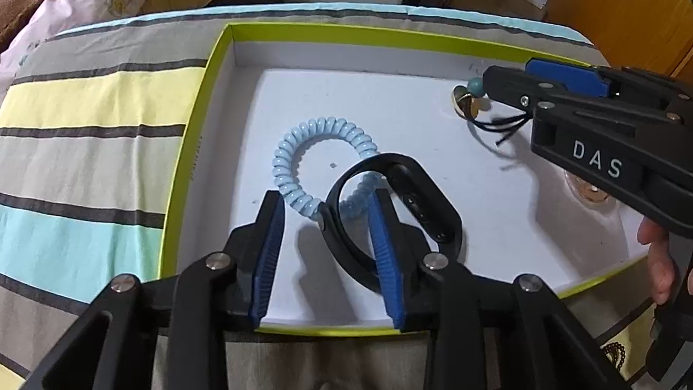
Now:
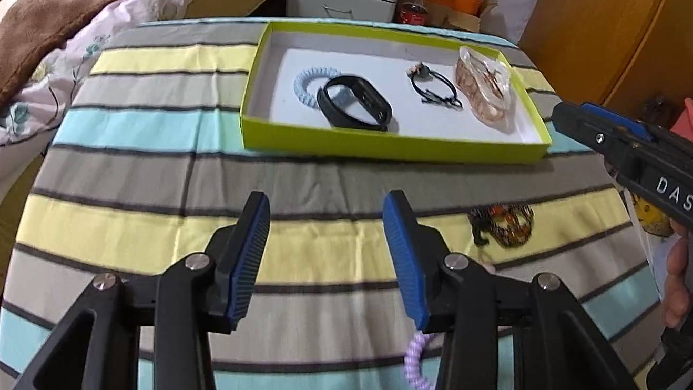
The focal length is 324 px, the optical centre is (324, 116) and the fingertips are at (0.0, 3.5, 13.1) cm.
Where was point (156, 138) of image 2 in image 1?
[59, 270]
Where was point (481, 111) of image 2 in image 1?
[579, 185]
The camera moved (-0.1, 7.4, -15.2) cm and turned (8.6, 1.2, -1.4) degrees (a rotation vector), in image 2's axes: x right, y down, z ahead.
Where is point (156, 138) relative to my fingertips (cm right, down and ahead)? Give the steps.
Match in image 1: (59, 270)
Lens distortion: too large to triangulate
Estimated depth ≈ 24.7 cm
Right of the camera ≈ -14.2 cm
Down from the camera ≈ 1.9 cm
From the fingertips = (right, down, depth) − fingertips = (-14.2, 1.9, 24.7) − (0.0, 3.5, 13.1) = (-14.2, -1.6, 11.6) cm
Is that point where the fingertips would close? no
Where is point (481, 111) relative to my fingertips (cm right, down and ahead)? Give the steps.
Match in image 1: (579, 185)
Lens distortion: too large to triangulate
Estimated depth ≈ 29.4 cm
Right of the camera ≈ 15.5 cm
Down from the camera ≈ -0.4 cm
From the fingertips = (right, down, depth) − fingertips = (15.5, -0.4, 29.4) − (0.0, 3.5, 13.1) = (15.5, -3.9, 16.3) cm
Is that point where the fingertips would close? no
